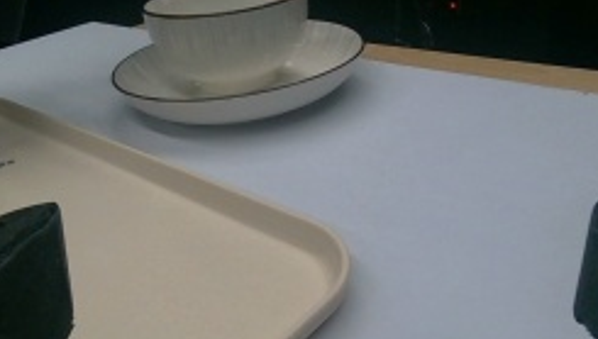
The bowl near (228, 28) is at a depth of 12.8 inches.
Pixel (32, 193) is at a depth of 11.4 inches.
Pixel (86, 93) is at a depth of 17.0 inches.
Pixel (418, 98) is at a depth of 14.3 inches.
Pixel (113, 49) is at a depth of 21.2 inches.
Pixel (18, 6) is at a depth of 13.7 inches.
